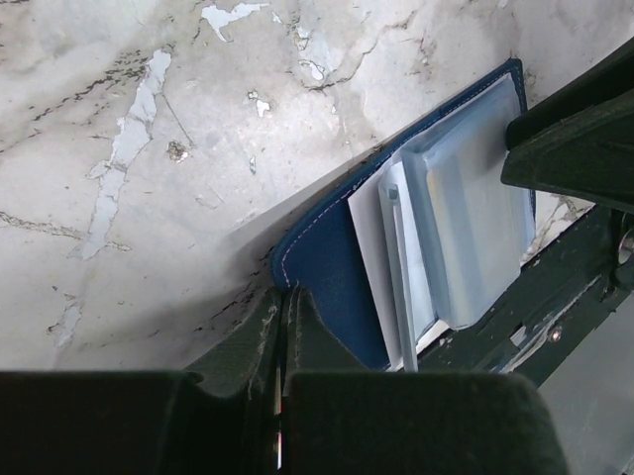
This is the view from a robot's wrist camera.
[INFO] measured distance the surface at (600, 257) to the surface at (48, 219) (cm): 36.9
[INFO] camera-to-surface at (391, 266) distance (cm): 17.1
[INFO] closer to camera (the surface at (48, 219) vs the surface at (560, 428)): surface at (48, 219)
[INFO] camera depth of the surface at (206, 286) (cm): 14.1
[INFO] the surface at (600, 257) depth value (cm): 33.5
